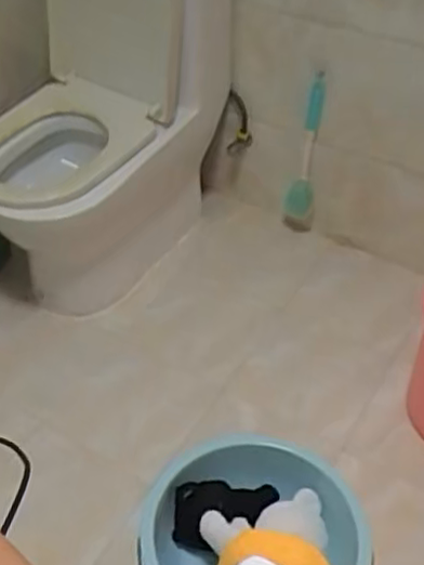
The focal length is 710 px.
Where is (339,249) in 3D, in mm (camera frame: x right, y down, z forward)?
(308, -78, 1778)

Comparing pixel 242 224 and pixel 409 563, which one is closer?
pixel 409 563

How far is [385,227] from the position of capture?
67.16 inches

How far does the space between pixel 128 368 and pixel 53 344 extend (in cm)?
19.5

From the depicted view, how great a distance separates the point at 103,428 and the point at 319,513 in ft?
1.935

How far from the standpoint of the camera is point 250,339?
1.660 m

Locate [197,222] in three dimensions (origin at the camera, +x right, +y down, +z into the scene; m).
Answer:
(-0.039, -0.155, 1.869)

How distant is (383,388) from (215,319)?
0.419 metres

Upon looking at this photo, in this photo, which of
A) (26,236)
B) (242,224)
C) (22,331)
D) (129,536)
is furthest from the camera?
(242,224)

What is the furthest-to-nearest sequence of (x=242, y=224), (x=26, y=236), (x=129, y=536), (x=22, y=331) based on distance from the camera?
1. (x=242, y=224)
2. (x=22, y=331)
3. (x=26, y=236)
4. (x=129, y=536)

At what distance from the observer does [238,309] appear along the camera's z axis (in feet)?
5.753

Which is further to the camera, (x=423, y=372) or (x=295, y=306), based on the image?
(x=295, y=306)

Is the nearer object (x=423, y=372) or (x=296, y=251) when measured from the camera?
(x=423, y=372)

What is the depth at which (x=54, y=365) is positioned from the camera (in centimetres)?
161.7

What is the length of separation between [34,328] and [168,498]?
0.708 meters

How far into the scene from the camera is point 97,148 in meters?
1.642

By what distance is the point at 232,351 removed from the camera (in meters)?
1.630

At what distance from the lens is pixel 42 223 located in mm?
1441

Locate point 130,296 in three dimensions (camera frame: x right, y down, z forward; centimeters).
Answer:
(-20.7, 3.5, 179.4)

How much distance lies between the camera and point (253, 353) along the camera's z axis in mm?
1647

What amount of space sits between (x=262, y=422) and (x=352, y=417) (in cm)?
20.4

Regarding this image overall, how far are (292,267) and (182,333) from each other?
0.351m

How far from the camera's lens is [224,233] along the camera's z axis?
1.889 m
